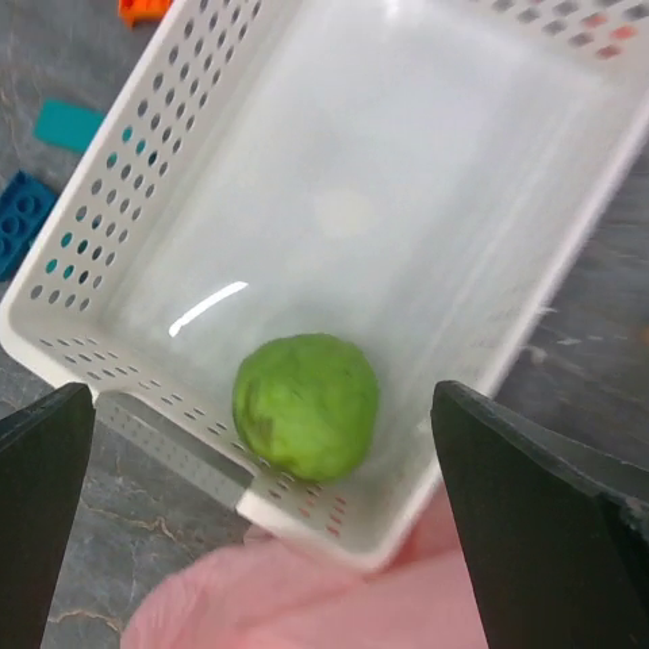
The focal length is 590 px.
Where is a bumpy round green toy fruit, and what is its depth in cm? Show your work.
Pixel: (307, 381)
Edge pixels: (235, 390), (375, 419)
Size in pixels = √((375 - 235)² + (419 - 390)²) = 143 px
Real size ≈ 6.7 cm
Distance from the camera = focal length · real size / size in pixels = 590 · 6.7 / 143 = 27.6 cm
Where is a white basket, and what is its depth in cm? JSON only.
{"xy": [348, 176], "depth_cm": 33.2}
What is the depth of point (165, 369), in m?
0.340
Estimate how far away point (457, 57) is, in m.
0.326
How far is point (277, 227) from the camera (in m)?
0.336
